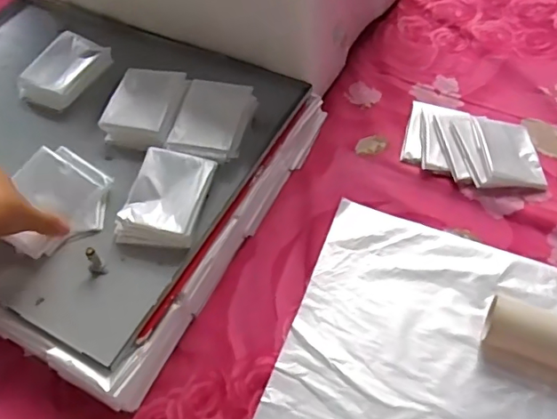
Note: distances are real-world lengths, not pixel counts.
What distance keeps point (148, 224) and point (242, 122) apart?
0.470ft

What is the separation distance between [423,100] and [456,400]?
0.33 m

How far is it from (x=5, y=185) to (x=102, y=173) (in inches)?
4.25

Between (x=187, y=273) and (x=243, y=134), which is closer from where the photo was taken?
(x=187, y=273)

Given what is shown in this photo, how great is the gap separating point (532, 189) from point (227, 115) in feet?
1.02

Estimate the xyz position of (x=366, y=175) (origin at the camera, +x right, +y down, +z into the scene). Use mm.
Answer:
(90, -35, 533)

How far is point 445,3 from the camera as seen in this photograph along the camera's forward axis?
0.68 meters

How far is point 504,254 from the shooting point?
465 mm

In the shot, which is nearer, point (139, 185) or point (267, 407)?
point (267, 407)

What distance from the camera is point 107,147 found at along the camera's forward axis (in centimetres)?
53.2

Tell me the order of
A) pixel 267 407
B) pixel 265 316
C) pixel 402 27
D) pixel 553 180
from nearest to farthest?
pixel 267 407, pixel 265 316, pixel 553 180, pixel 402 27

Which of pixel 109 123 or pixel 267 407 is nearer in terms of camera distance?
pixel 267 407

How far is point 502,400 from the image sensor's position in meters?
0.41

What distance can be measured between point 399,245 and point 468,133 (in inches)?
5.79

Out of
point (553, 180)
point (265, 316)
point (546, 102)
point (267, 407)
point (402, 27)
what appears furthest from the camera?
point (402, 27)

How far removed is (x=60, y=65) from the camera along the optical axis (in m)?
0.57

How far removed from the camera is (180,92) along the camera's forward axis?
53.3 cm

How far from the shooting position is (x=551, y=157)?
0.53 meters

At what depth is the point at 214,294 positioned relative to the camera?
1.568 ft

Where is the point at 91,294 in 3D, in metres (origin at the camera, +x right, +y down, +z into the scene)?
(-0.156, 0.070, 0.444)

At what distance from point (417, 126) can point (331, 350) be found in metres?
0.26

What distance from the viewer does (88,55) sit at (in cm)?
56.9

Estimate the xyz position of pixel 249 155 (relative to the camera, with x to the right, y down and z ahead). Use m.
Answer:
(-0.028, -0.053, 0.508)
